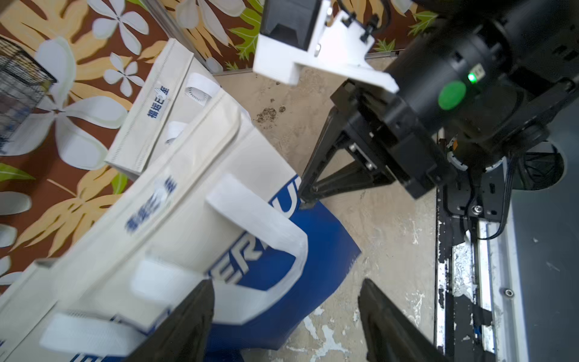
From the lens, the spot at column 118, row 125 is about 55.4 cm away.
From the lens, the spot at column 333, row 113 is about 16.4 cm away.
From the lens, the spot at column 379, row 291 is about 8.4 cm away.
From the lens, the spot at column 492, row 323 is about 25.6 cm away.
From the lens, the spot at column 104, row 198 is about 54.1 cm away.
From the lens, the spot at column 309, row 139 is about 45.8 cm away.
